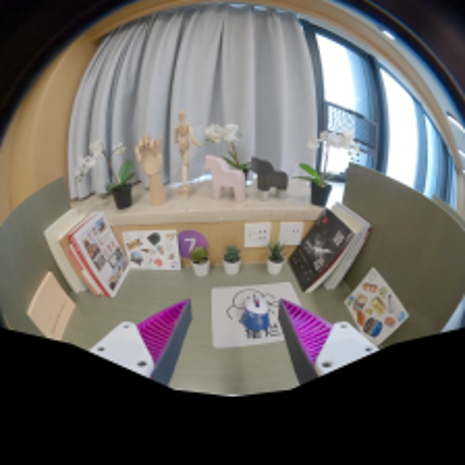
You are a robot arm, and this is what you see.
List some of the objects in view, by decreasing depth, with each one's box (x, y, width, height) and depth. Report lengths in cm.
- small potted plant: [268, 241, 16, 33]; 60.2 cm
- black horse figurine: [251, 158, 38, 41]; 59.2 cm
- sticker sheet: [122, 230, 59, 40]; 58.4 cm
- white orchid plant: [206, 125, 45, 45]; 58.1 cm
- pink horse figurine: [203, 156, 42, 45]; 58.0 cm
- small potted plant: [224, 245, 17, 31]; 57.9 cm
- small potted plant: [297, 131, 62, 77]; 57.2 cm
- wooden mannequin figure: [174, 110, 27, 85]; 57.1 cm
- small potted plant: [189, 247, 21, 29]; 56.8 cm
- black book: [289, 210, 64, 83]; 53.2 cm
- wooden mannequin figure: [135, 135, 31, 71]; 49.7 cm
- white mouse pad: [212, 282, 87, 67]; 45.4 cm
- red and white book: [69, 212, 60, 85]; 44.6 cm
- red and white book: [69, 243, 35, 52]; 42.8 cm
- white orchid plant: [75, 141, 60, 52]; 40.7 cm
- white orchid plant: [297, 131, 62, 56]; 40.4 cm

